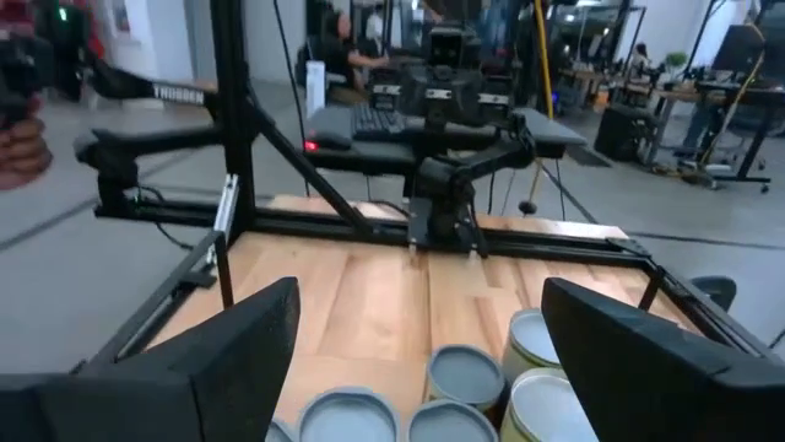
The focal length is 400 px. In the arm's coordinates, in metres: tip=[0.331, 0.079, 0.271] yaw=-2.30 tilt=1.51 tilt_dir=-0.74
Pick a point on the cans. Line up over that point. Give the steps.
Cans: at (466, 375)
Going straight down, the gripper lands: below the image
Offset right in the image ≈ 0.068 m
Offset up in the image ≈ 0.158 m
Image right, in the arm's axes = (cos(yaw), sin(yaw)) = (cos(-2.30), sin(-2.30)) = (-0.666, -0.746)
Image up, in the arm's axes = (-sin(yaw), cos(yaw)) = (0.746, -0.666)
Move = offset right × image right + offset up × image up = 0.068 × (-0.666, -0.746) + 0.158 × (0.746, -0.666) = (0.073, -0.156) m
Target = tip + move = (0.331, 0.079) + (0.073, -0.156) = (0.404, -0.077) m
Distance to move = √(0.073² + (-0.156)²) = 0.172 m
Lined up to begin with (within 0.02 m)? 0.172 ≥ 0.02, so no
